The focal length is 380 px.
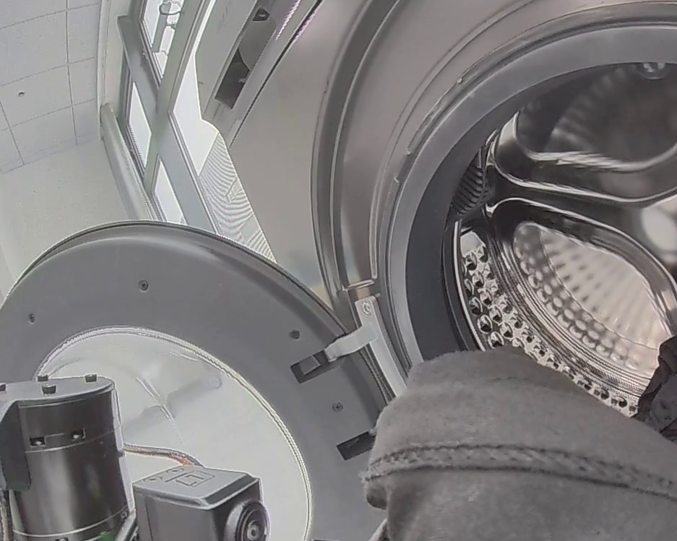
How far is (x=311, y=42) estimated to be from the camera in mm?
224

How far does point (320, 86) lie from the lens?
0.23 m

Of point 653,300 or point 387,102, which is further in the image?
point 653,300

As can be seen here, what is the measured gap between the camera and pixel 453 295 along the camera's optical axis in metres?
0.30

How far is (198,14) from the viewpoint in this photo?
166.1cm

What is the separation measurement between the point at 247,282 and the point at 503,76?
0.713 ft

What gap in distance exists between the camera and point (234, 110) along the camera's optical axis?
13.12 inches

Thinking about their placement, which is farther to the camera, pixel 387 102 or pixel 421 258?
pixel 421 258

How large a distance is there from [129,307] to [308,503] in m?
0.22

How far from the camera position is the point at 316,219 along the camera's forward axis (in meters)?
0.30

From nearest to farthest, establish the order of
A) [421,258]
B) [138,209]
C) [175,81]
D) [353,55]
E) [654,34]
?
[654,34] < [353,55] < [421,258] < [175,81] < [138,209]

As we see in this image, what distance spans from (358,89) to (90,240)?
0.24 metres

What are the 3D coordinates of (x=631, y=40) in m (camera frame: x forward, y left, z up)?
(0.098, -0.098, 0.088)

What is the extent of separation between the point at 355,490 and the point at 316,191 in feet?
0.79

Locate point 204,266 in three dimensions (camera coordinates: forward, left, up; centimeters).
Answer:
(28.8, 10.2, 0.4)

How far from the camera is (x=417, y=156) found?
20.1 cm

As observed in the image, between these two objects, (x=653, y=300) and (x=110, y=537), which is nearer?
(x=110, y=537)

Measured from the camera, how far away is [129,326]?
0.29 m

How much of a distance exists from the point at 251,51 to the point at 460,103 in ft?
0.62

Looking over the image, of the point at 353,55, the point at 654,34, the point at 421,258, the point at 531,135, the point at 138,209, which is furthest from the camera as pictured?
the point at 138,209

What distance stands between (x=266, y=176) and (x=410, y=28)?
190 millimetres

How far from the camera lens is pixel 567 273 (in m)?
0.43

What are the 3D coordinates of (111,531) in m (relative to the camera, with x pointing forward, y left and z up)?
(0.117, 0.093, -0.094)
